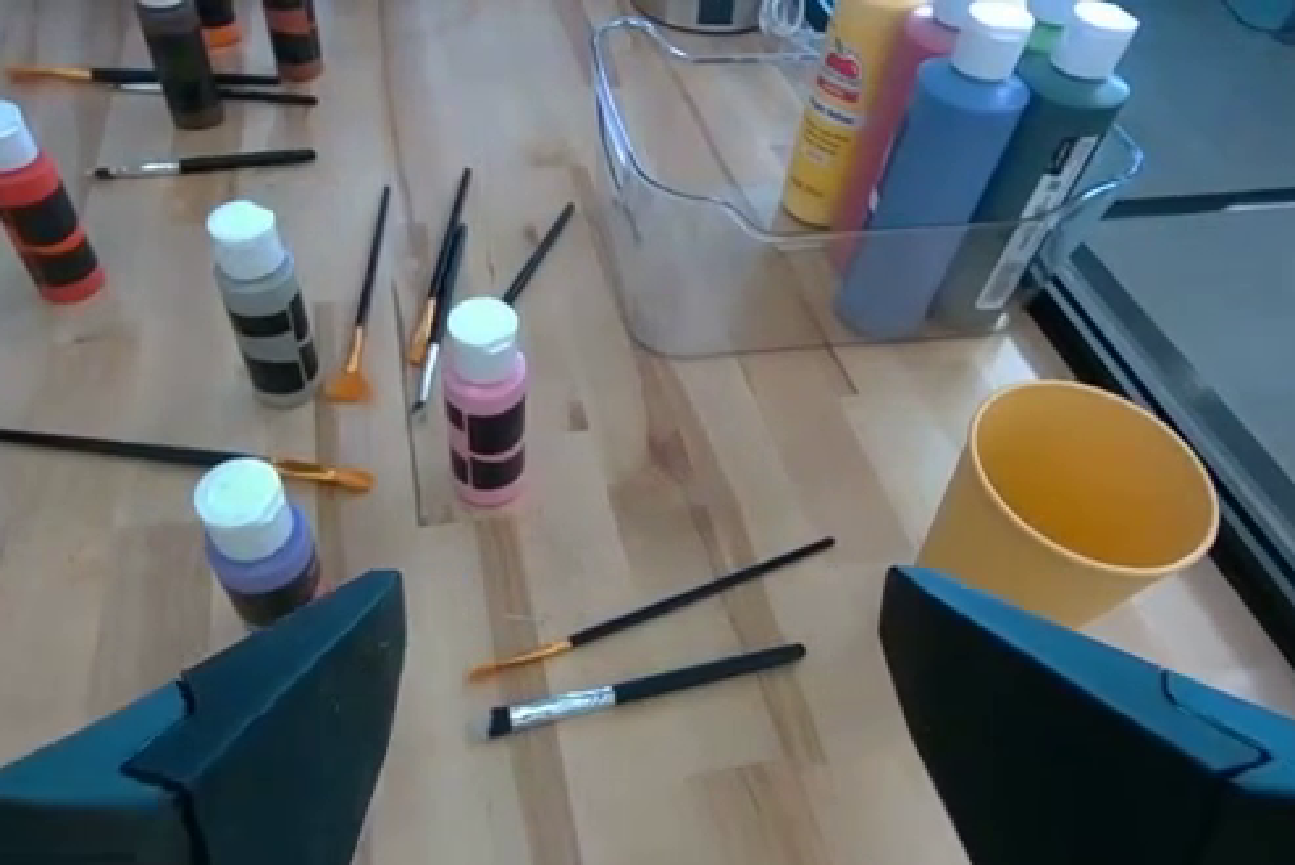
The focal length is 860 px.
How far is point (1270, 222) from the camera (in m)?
2.071
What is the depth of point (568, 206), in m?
0.529
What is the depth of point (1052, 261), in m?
0.444
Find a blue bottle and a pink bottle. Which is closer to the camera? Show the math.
Blue bottle: pixel (970, 93), depth ≈ 36.5 cm
Pink bottle: pixel (487, 382), depth ≈ 32.8 cm
Comparison: 32.8 < 36.5
Answer: pink bottle
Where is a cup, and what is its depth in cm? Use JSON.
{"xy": [1075, 516], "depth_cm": 33.2}
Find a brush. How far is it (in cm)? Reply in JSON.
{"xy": [345, 390], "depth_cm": 42.3}
